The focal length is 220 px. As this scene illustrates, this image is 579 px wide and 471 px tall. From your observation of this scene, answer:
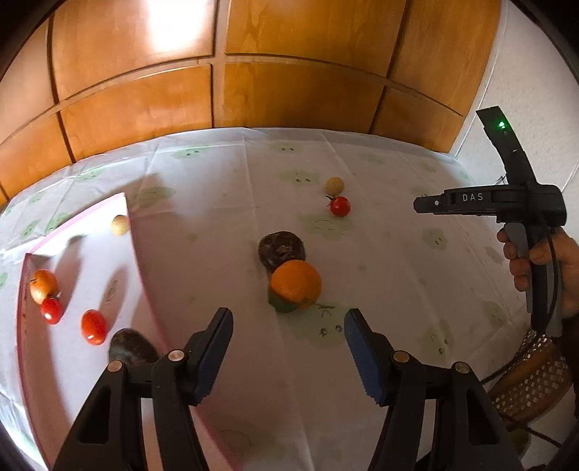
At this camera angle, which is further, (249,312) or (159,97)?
(159,97)

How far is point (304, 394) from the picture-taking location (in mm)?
144

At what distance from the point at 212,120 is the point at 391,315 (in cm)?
46.5

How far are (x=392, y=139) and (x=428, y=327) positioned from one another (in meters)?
0.52

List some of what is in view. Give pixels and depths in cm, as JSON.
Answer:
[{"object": "tomato", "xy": [339, 205], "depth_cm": 26.1}, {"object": "tan ball", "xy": [333, 186], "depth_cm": 28.8}, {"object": "dark fruit", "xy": [282, 249], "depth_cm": 19.7}, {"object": "orange", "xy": [296, 284], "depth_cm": 16.7}]

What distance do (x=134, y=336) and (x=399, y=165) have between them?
513 millimetres

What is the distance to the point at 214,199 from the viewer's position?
0.26 meters

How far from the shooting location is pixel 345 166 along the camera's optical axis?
0.35m

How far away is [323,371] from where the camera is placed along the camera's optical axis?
0.516 ft

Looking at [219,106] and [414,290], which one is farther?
[219,106]

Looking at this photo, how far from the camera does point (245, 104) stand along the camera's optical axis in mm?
375

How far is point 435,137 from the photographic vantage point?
517 millimetres

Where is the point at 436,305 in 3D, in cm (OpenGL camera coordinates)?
(17.1, -6.0, -21.0)

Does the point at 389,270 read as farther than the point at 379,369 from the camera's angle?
Yes

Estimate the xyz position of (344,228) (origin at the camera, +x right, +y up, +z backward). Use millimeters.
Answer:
(69, 30, -263)

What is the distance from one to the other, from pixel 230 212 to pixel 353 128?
16.27 inches

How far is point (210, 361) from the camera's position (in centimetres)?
7.7

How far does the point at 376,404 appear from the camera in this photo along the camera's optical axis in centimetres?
14.1
